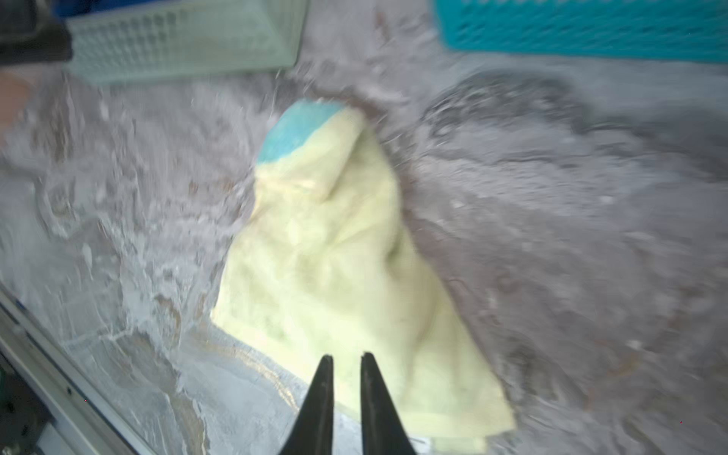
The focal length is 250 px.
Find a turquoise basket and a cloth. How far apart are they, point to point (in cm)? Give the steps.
Turquoise basket: at (640, 29), depth ≈ 15.8 cm
Cloth: at (330, 285), depth ≈ 18.9 cm
Difference across the image ≈ 25.0 cm
Depth difference = 18.9 − 15.8 = 3.1 cm
Straight-line distance = √(difference across the image² + depth difference²) = √(25.0² + 3.1²) = 25.2 cm
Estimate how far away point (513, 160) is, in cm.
19.3
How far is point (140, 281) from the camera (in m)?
0.264
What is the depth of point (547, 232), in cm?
17.8
